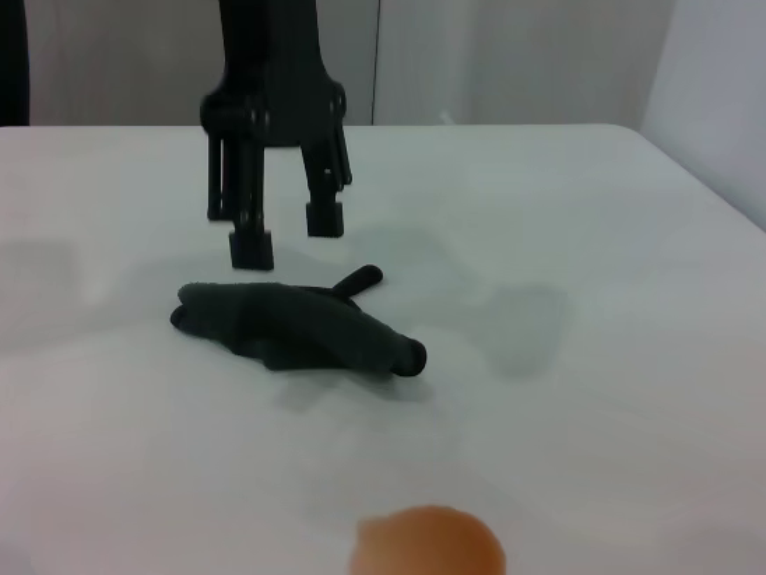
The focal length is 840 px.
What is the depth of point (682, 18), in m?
0.76
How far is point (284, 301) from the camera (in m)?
0.44
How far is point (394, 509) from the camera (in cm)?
37.6
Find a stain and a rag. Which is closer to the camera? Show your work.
Stain: pixel (431, 557), depth ≈ 35.6 cm
Rag: pixel (297, 330), depth ≈ 44.1 cm
Compare the depths: 35.6 < 44.1
Answer: stain
